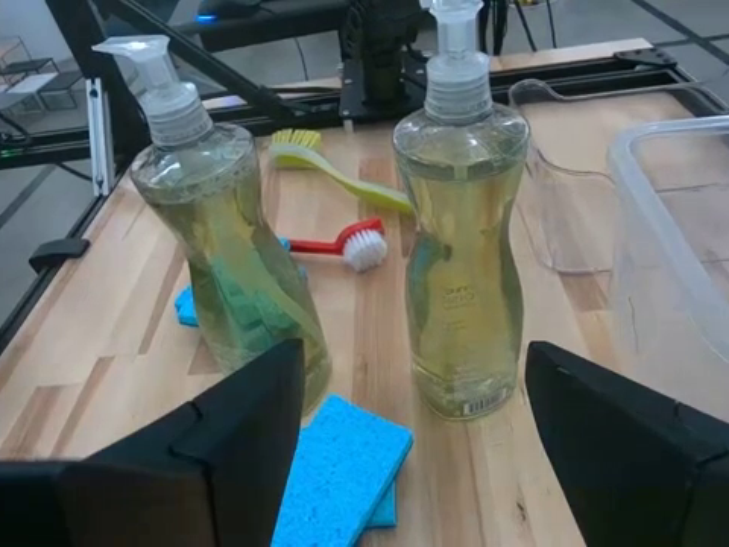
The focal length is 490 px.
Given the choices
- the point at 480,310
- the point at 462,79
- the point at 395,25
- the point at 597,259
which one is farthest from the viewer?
the point at 395,25

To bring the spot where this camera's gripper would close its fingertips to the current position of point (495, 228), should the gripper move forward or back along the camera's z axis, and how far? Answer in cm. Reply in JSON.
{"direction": "forward", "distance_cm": 12.8}

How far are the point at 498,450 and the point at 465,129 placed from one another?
0.679 feet

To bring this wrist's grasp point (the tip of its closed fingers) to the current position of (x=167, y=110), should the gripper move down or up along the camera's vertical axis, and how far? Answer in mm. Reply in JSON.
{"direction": "up", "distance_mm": 92}

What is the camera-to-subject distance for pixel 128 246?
0.537m

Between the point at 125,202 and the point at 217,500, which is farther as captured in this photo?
the point at 125,202

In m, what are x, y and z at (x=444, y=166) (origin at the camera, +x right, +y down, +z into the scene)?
(0.034, -0.045, 0.208)

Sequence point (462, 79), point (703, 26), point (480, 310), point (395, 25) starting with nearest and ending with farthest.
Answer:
point (462, 79)
point (480, 310)
point (395, 25)
point (703, 26)

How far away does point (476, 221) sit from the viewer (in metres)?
0.228

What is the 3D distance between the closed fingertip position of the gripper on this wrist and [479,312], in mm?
167

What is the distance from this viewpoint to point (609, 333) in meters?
0.368

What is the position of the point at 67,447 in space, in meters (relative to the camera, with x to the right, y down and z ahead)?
(-0.216, 0.127, 0.356)

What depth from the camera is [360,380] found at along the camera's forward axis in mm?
365

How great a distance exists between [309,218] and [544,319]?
266 millimetres

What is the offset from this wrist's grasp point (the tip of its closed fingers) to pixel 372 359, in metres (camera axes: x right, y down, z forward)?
(-0.005, 0.047, 0.268)

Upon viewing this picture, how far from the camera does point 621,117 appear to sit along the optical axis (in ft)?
1.984

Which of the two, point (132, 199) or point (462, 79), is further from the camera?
point (132, 199)

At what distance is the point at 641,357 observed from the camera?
0.319 meters

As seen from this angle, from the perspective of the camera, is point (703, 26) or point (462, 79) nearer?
point (462, 79)

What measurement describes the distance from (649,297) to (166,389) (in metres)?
0.345

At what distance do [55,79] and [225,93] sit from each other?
349.4cm

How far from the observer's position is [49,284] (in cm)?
50.7

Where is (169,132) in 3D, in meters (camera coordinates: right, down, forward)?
(-0.089, -0.064, 0.225)

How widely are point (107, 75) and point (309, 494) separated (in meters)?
0.602

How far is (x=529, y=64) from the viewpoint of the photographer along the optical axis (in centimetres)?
75.7

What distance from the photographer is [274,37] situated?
0.973 m

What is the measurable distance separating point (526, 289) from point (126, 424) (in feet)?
1.084
